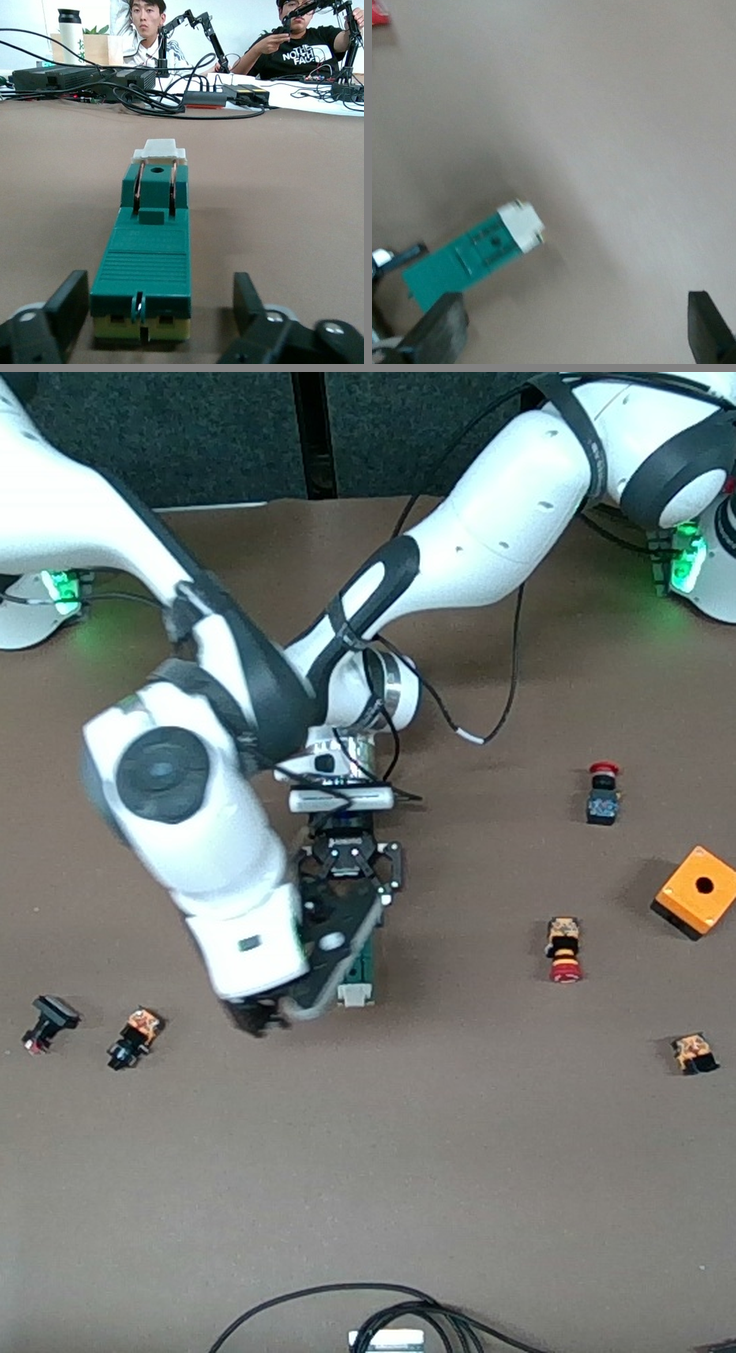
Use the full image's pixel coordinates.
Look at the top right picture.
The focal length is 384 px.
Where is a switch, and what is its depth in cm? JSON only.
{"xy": [468, 257], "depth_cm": 33.4}
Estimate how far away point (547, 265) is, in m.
0.369
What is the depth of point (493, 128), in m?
0.377
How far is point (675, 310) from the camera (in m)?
0.370
